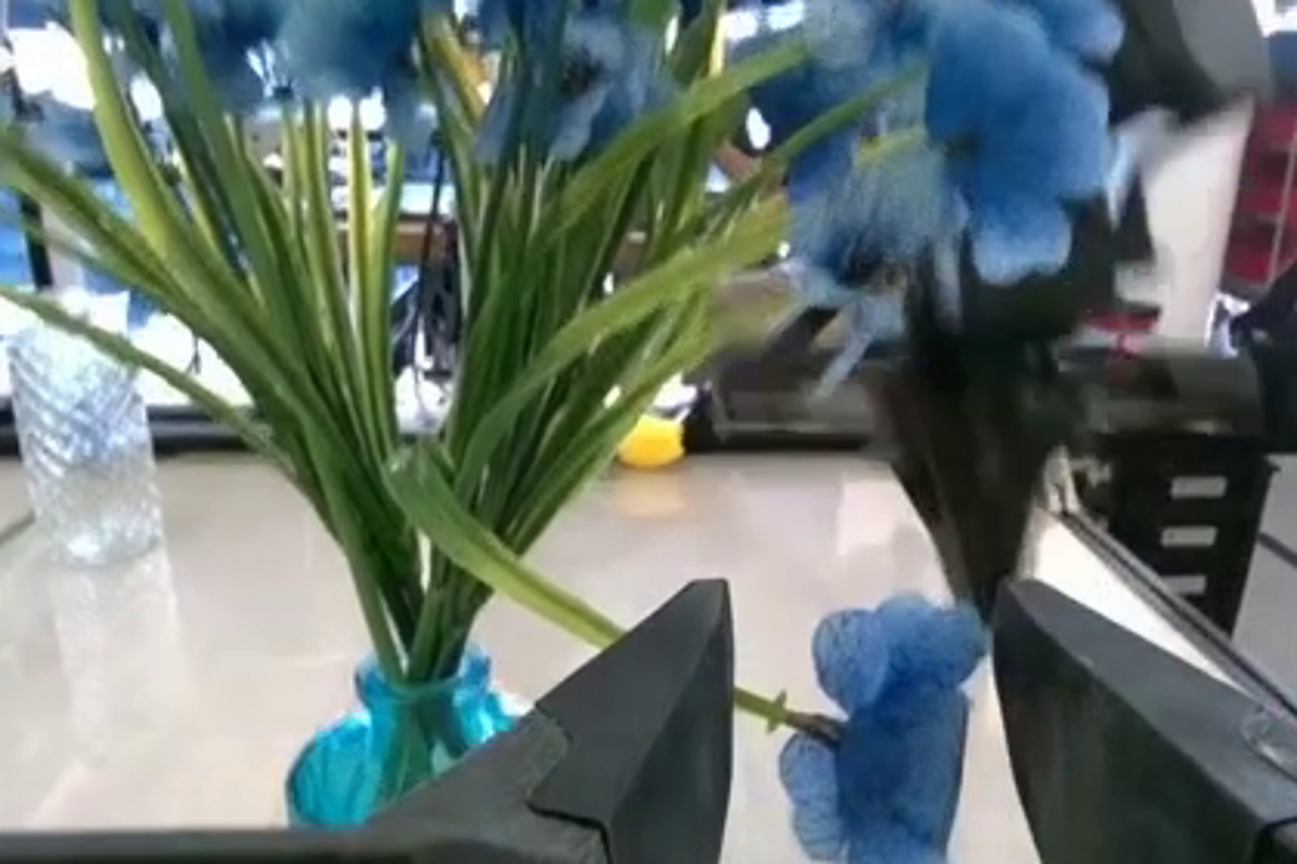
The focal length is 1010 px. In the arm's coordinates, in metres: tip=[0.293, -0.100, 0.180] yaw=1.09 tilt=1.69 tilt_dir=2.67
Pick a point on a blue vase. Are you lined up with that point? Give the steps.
Blue vase: pixel (385, 750)
Spot straight below the gripper: below the image
Offset right in the image ≈ -0.093 m
Offset up in the image ≈ 0.105 m
Image right, in the arm's axes = (cos(yaw), sin(yaw)) = (cos(1.09), sin(1.09)) = (0.462, 0.887)
Image up, in the arm's axes = (-sin(yaw), cos(yaw)) = (-0.887, 0.462)
Move = offset right * image right + offset up * image up = -0.093 * (0.462, 0.887) + 0.105 * (-0.887, 0.462) = (-0.136, -0.034) m
New position = tip + move = (0.293, -0.100) + (-0.136, -0.034) = (0.157, -0.134) m
Distance to move = sqrt((-0.136)^2 + (-0.034)^2) = 0.140 m
Lined up (within 0.02 m)? 0.140 >= 0.02, so no
